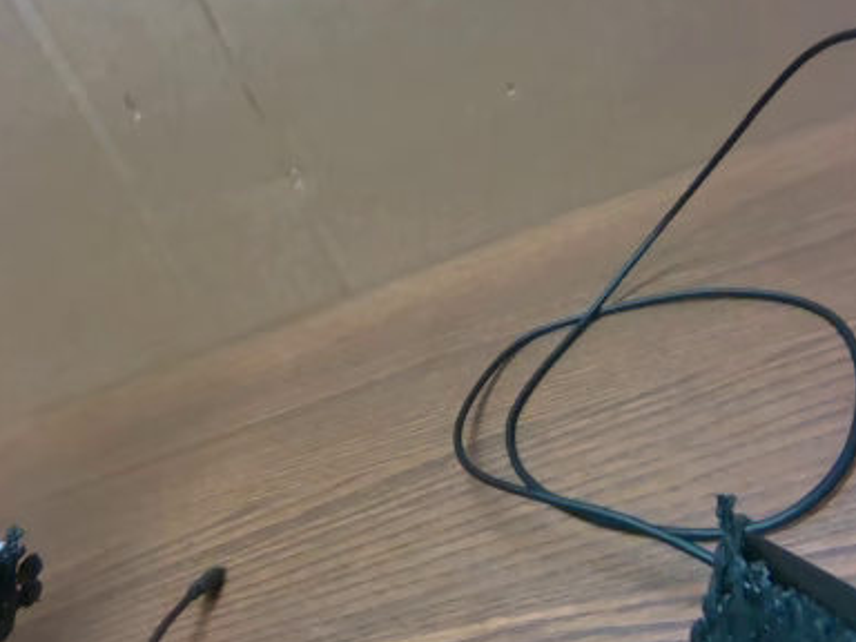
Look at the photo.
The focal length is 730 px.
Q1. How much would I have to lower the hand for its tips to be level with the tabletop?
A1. Approximately 184mm

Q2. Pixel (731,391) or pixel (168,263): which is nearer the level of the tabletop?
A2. Pixel (731,391)

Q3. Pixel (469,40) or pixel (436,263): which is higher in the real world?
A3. Pixel (469,40)

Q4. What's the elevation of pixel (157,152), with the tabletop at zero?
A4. Approximately 184mm

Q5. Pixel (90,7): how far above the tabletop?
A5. Approximately 307mm

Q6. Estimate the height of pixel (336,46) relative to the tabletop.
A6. Approximately 199mm

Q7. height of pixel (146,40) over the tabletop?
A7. Approximately 266mm

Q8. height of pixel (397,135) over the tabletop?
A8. Approximately 115mm

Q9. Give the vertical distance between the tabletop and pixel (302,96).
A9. Approximately 175mm

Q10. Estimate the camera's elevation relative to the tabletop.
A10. Approximately 250mm

